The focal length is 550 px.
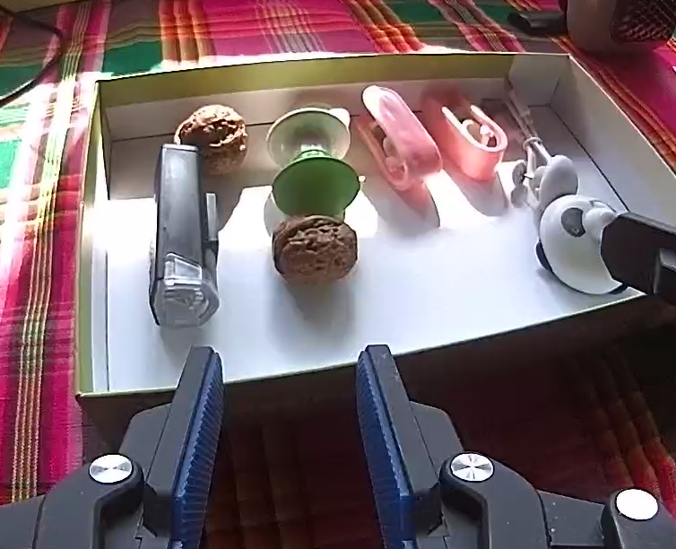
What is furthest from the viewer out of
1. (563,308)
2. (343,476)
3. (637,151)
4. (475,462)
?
(637,151)

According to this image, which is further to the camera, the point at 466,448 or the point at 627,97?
the point at 627,97

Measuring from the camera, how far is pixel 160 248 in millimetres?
169

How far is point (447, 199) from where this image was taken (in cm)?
23.5

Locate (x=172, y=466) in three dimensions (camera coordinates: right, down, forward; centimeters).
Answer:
(-2.5, 3.1, 8.1)

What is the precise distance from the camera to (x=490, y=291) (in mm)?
208

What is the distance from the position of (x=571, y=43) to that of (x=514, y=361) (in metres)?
0.294

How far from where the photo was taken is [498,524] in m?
0.071

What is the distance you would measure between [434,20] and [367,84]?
0.146 m

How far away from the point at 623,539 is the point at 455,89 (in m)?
0.236

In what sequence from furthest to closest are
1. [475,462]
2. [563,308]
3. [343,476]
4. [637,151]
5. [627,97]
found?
[627,97] > [637,151] > [563,308] > [343,476] > [475,462]

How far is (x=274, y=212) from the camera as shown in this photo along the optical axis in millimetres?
220

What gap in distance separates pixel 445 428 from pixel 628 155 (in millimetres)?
206

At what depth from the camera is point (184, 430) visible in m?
0.091

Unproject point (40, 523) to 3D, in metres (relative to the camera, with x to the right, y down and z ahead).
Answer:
(-0.041, 0.036, 0.065)

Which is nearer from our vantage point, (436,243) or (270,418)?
(270,418)

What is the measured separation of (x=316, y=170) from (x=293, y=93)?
0.065 meters

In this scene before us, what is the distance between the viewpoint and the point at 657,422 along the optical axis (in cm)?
17.9

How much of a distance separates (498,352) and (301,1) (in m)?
0.290

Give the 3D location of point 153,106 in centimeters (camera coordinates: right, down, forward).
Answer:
(-8.1, -7.4, 22.8)

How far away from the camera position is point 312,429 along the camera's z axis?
169 millimetres

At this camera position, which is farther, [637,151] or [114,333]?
[637,151]

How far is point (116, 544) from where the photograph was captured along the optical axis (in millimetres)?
68
